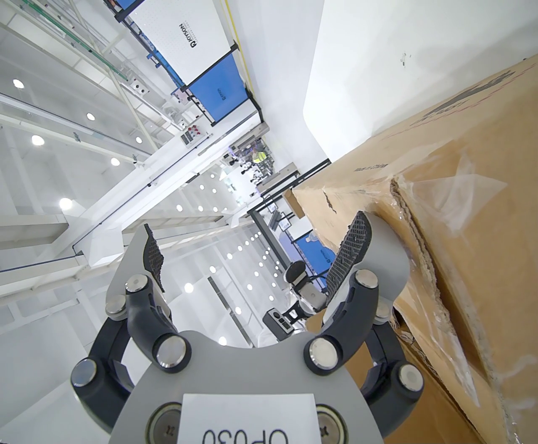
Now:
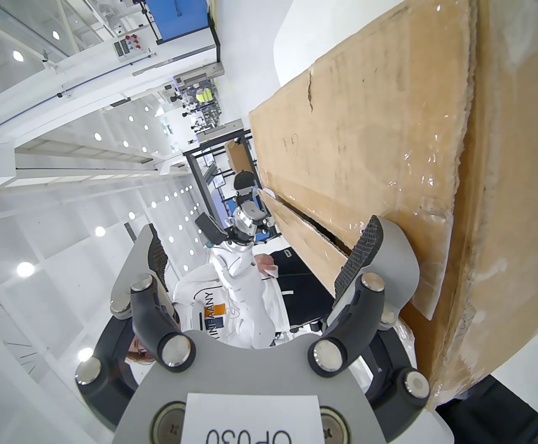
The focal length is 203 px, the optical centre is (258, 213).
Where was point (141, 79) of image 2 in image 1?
[205, 156]
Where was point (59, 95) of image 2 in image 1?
[149, 185]
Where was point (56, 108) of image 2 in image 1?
[147, 195]
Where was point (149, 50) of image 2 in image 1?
[207, 133]
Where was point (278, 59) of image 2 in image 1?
[309, 124]
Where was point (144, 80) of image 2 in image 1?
[207, 156]
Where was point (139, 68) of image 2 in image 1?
[202, 149]
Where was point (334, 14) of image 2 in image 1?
[345, 87]
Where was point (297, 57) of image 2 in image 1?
[324, 121]
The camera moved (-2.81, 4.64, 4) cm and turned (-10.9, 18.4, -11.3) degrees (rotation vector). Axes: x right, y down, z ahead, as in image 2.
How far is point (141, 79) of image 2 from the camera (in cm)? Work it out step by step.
Match in image 1: (205, 156)
Lens distortion: small
Corrected for the turn = (205, 156) rotated by (10.9, -18.4, 11.3) degrees = (138, 79)
Shift in x = 138 - 141 = -3 px, too small to triangulate
Depth by eye ≈ 355.9 cm
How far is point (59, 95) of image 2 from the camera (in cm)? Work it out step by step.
Match in image 1: (149, 185)
Lens distortion: too large to triangulate
Depth by eye ≈ 308.5 cm
